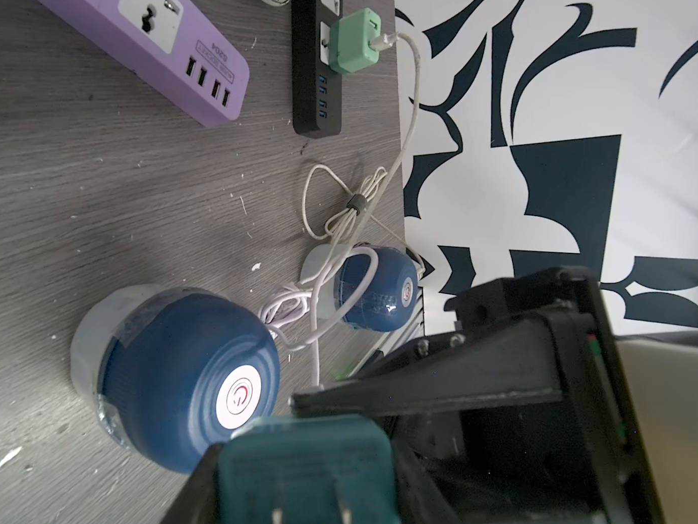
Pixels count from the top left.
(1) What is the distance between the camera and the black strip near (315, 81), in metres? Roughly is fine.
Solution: 0.33 m, roughly.
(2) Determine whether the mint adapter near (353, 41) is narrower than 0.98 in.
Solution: no
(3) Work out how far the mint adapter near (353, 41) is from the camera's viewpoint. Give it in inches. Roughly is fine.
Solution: Somewhere near 14 in.
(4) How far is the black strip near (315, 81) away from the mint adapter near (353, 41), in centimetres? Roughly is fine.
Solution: They're about 6 cm apart.
